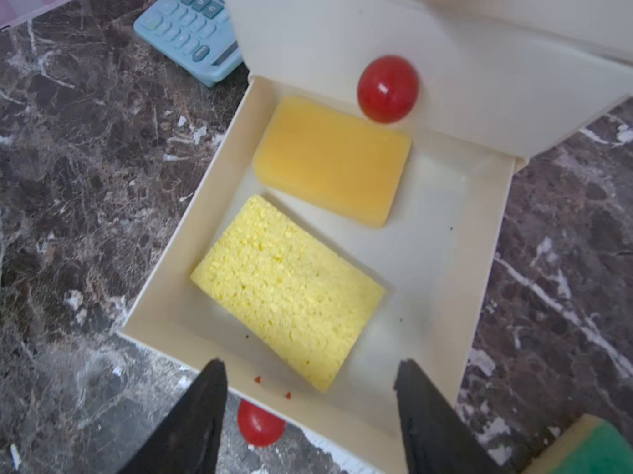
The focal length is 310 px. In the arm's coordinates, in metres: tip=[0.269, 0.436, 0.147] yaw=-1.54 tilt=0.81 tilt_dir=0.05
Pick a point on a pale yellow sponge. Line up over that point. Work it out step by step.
Pale yellow sponge: pixel (295, 293)
Going straight down, the gripper lands at: (314, 345)
Offset right in the image ≈ -0.014 m
Offset up in the image ≈ 0.032 m
Image right, in the arm's axes = (cos(yaw), sin(yaw)) = (cos(-1.54), sin(-1.54)) = (0.031, -1.000)
Image up, in the arm's axes = (-sin(yaw), cos(yaw)) = (1.000, 0.031)
Move = offset right × image right + offset up × image up = -0.014 × (0.031, -1.000) + 0.032 × (1.000, 0.031) = (0.032, 0.015) m
New position = tip + move = (0.269, 0.436) + (0.032, 0.015) = (0.301, 0.451) m
Distance to move = √(0.032² + 0.015²) = 0.035 m
Already lined up (within 0.02 m)? 0.035 ≥ 0.02, so no
